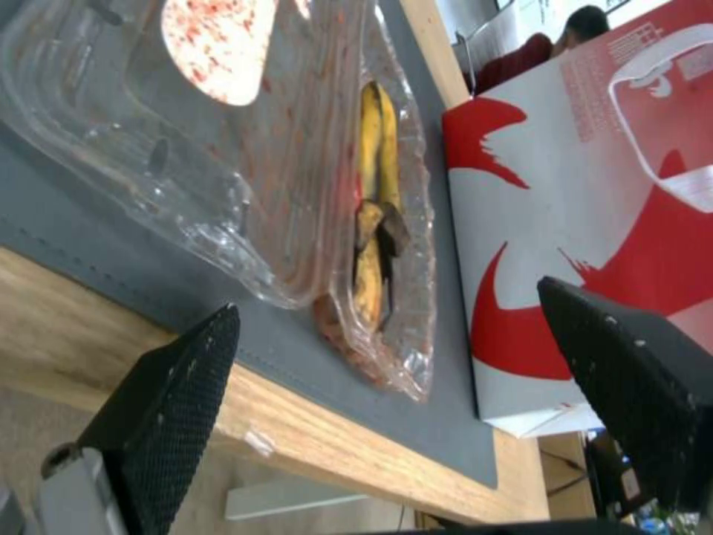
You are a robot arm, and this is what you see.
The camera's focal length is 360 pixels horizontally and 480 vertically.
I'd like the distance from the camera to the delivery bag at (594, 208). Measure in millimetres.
323 mm
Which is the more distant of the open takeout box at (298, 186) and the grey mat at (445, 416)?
the grey mat
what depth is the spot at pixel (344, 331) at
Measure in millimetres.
148 mm
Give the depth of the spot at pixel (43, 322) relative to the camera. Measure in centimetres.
8.1 cm
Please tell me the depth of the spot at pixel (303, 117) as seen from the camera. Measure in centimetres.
16.2 cm
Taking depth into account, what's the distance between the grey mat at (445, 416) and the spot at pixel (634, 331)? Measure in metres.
0.203 m
